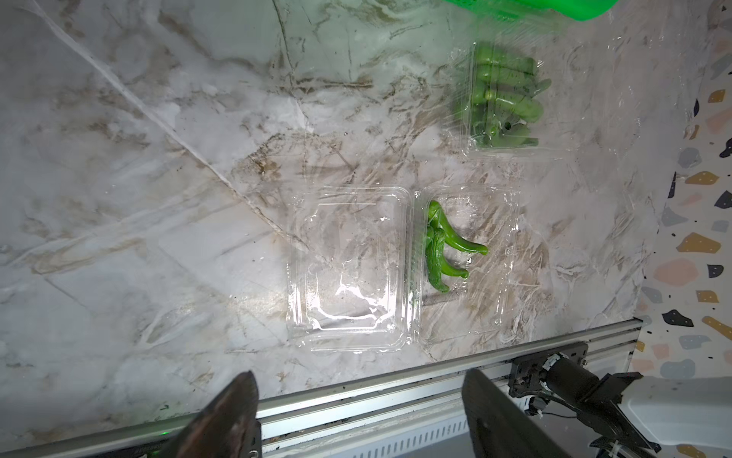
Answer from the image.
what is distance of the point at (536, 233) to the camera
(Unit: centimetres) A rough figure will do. The depth is 41 cm.
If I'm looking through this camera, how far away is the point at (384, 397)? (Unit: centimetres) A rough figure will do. It's about 36 cm away.
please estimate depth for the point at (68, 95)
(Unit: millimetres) Somewhere near 192 mm.
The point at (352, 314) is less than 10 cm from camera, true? No.
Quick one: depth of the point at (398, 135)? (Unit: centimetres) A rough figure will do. Roughly 29 cm.
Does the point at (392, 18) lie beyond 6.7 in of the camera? Yes.
